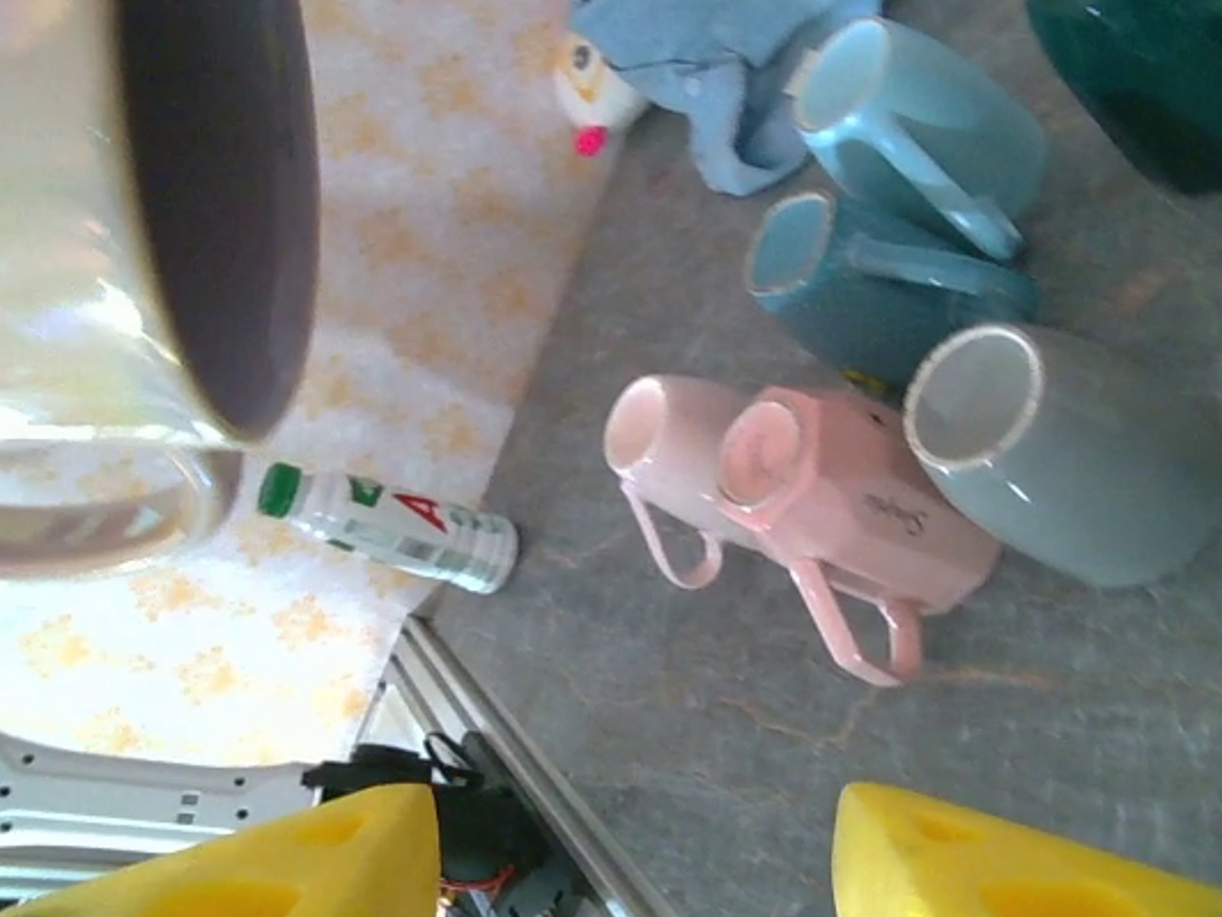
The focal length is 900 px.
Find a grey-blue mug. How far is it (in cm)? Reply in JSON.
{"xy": [1073, 458], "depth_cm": 28.4}
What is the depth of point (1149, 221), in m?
0.379
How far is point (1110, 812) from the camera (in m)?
0.320
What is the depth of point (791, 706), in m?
0.457
